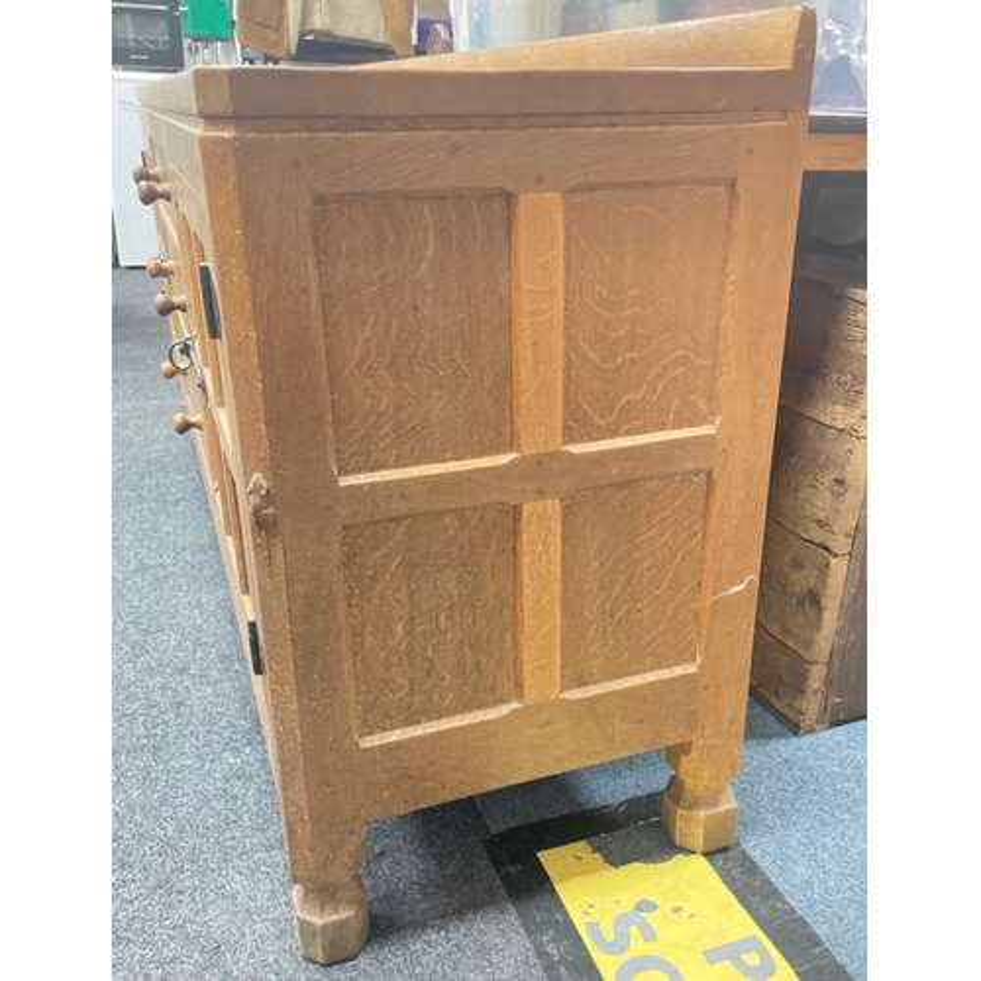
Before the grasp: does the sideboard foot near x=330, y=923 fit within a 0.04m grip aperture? nope
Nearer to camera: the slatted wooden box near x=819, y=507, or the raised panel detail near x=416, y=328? raised panel detail
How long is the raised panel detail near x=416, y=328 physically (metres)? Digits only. 0.26
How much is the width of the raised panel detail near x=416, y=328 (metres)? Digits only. 0.18
